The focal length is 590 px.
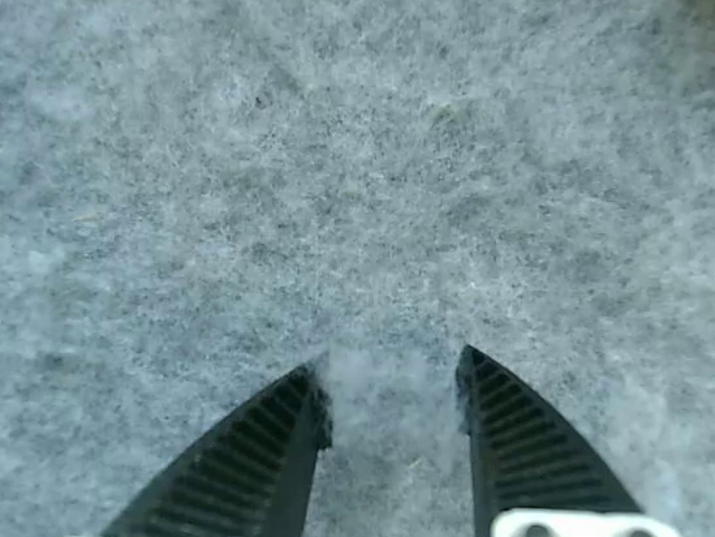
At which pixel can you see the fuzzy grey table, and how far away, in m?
(341, 129), 0.135 m

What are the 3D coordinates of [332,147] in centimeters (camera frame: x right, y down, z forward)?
(-0.6, -2.7, 13.5)

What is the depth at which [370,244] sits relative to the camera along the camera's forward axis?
133mm

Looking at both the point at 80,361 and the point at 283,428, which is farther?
the point at 80,361

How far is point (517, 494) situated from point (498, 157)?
0.08 metres

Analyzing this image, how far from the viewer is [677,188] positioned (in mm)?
129

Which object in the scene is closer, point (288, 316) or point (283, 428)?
point (283, 428)

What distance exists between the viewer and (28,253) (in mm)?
138

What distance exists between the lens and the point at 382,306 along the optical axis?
13.2 cm

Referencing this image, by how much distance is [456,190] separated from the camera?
0.13 metres

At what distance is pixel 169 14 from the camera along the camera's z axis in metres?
0.14

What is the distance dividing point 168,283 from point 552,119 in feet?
0.31

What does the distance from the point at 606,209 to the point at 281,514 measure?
3.63 inches

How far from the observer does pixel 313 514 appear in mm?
130

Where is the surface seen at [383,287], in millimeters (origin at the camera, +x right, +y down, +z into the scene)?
(6, 4, 132)

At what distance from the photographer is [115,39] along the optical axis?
5.49 inches
